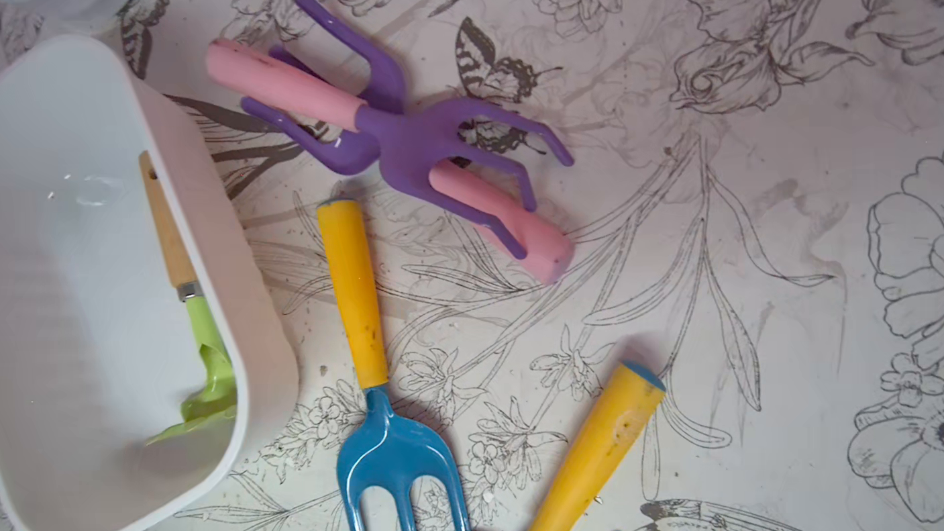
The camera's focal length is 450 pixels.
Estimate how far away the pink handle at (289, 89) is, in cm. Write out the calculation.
Real span: about 9.6 cm
Edge pixels: (206, 54), (355, 118)
Apparent span = sqrt((355 - 206)^2 + (118 - 54)^2) = 162 px
Depth = focal length * real span / apparent span = 450 * 9.6 / 162 = 26.7 cm
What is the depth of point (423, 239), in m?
0.267
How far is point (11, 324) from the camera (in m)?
0.274
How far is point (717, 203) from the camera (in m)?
0.236
